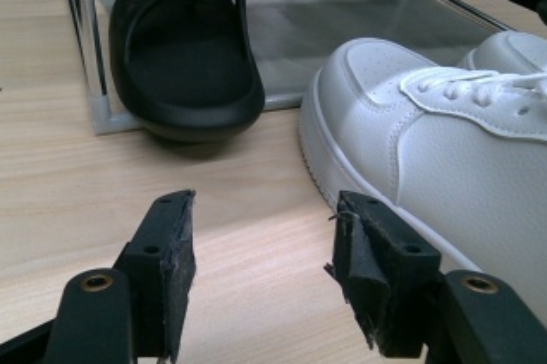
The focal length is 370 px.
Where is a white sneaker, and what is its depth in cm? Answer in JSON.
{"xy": [465, 145], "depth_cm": 15.5}
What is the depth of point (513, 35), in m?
0.283
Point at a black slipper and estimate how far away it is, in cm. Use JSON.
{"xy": [184, 66], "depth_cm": 23.9}
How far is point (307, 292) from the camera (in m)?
0.175
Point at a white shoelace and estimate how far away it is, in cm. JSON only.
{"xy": [484, 83], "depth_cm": 16.3}
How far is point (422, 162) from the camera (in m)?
0.167
